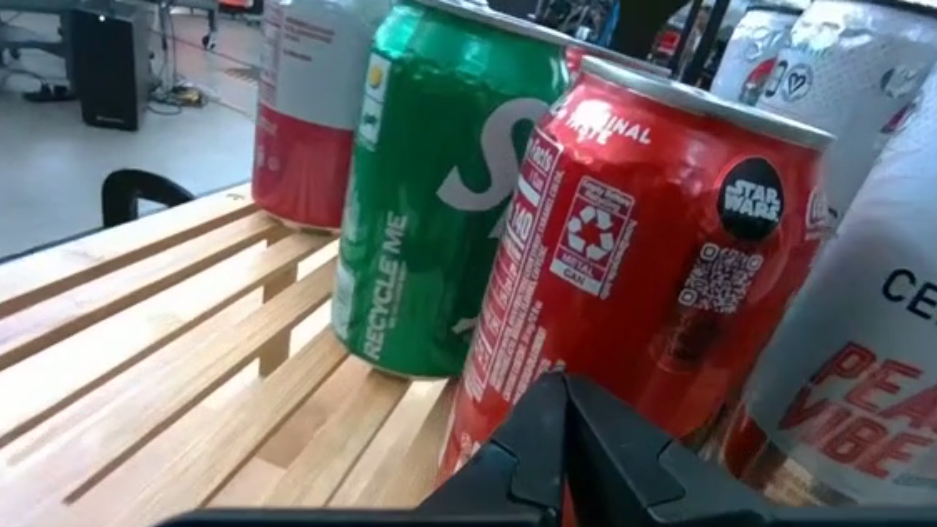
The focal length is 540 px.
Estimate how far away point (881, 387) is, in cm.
11.6
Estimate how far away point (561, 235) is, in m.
0.11
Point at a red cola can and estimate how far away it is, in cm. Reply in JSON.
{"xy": [647, 266], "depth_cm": 10.4}
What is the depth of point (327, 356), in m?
0.20
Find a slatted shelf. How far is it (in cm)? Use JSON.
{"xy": [162, 317], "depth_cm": 19.5}
